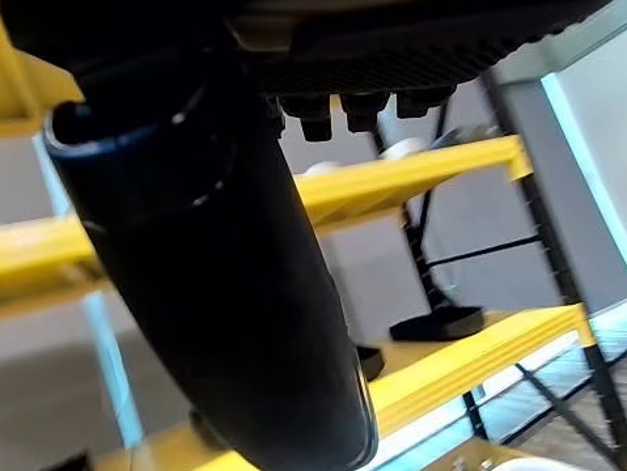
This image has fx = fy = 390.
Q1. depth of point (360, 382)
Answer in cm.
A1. about 9.8 cm

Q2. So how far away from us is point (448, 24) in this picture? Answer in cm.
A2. about 5.5 cm

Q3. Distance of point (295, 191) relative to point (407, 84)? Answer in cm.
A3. about 3.1 cm

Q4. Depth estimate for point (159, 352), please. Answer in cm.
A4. about 7.5 cm

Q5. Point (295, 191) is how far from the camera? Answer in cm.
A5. about 7.3 cm

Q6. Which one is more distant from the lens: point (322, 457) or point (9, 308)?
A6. point (9, 308)

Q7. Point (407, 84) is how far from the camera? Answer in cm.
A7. about 7.7 cm

